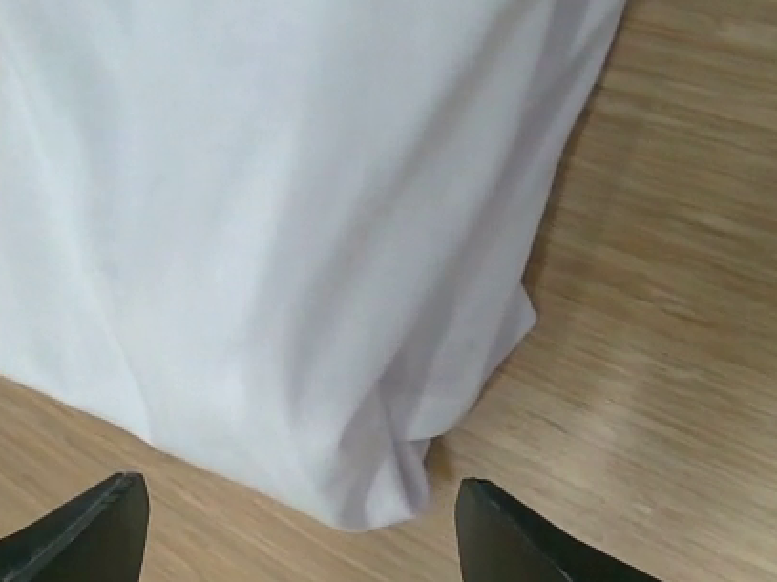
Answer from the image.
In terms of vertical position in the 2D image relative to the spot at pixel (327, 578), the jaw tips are further up.
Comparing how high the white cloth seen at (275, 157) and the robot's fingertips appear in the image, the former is higher.
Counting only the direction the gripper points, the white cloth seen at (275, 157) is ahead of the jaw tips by 8.9 centimetres.
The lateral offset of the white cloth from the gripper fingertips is 0.6 centimetres to the left.
